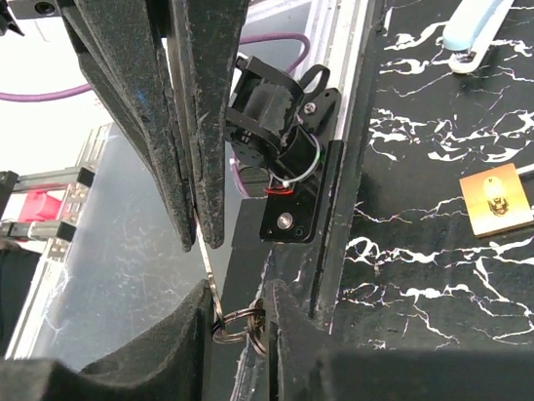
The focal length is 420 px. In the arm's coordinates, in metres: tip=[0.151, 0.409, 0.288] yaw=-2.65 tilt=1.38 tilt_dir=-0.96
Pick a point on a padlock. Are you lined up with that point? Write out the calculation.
Padlock: pixel (501, 212)
Where the gripper would land if lowered vertically: (426, 381)
Offset right in the image ≈ 0.090 m
Offset up in the image ≈ 0.123 m
Image right, in the arm's axes = (cos(yaw), sin(yaw)) = (cos(-2.65), sin(-2.65)) = (-0.882, -0.472)
Image up, in the arm's axes = (-sin(yaw), cos(yaw)) = (0.472, -0.882)
Move = offset right · image right + offset up · image up = 0.090 · (-0.882, -0.472) + 0.123 · (0.472, -0.882) = (-0.021, -0.151) m
New position = tip + move = (0.151, 0.409) + (-0.021, -0.151) = (0.130, 0.258) m
Length of the move = √((-0.021)² + (-0.151)²) = 0.152 m
Lined up (within 0.02 m)? 0.152 ≥ 0.02, so no
